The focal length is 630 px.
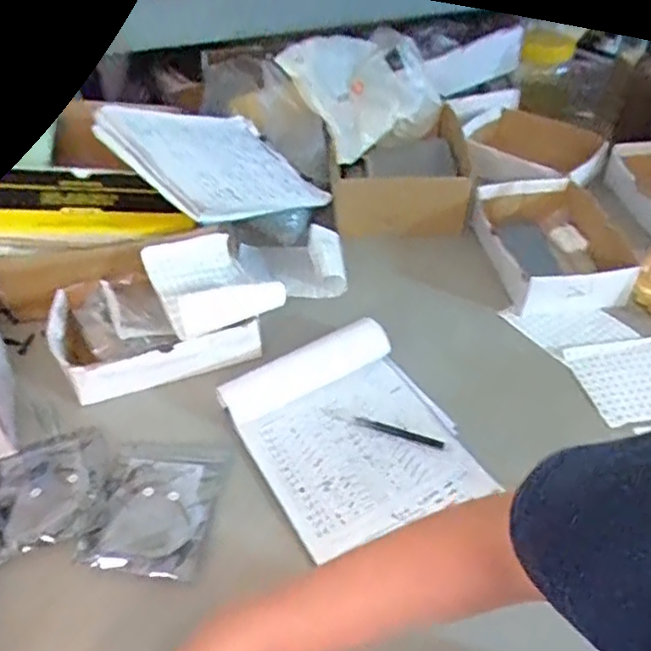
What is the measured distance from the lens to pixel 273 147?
41.48 inches

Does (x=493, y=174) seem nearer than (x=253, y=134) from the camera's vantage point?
No

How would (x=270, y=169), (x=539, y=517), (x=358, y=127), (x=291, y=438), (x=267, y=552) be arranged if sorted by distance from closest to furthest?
1. (x=539, y=517)
2. (x=267, y=552)
3. (x=291, y=438)
4. (x=270, y=169)
5. (x=358, y=127)

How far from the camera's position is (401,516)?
647 mm

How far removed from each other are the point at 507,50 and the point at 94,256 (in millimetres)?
859

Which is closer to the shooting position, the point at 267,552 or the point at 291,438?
the point at 267,552

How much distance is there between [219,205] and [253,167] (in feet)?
0.562

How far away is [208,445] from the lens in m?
0.714

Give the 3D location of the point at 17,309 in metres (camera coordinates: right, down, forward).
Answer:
(-0.432, -0.022, 0.877)

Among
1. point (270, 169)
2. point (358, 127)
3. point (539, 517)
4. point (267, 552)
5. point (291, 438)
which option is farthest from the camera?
point (358, 127)

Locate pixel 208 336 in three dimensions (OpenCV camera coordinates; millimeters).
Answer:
(-143, 13, 762)

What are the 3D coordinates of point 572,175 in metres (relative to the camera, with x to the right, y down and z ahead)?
(0.416, -0.252, 1.054)

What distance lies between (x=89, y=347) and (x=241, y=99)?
0.524 m

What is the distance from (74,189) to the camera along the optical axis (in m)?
0.805

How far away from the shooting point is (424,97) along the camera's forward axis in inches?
45.44

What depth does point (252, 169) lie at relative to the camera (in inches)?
36.97

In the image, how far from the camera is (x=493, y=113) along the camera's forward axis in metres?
1.272

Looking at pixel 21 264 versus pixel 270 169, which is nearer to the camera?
pixel 21 264

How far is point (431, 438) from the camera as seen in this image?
715 millimetres

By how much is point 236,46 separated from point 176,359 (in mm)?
712

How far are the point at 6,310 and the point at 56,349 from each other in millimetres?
165

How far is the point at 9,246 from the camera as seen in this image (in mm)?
806

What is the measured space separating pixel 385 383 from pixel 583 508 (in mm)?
445
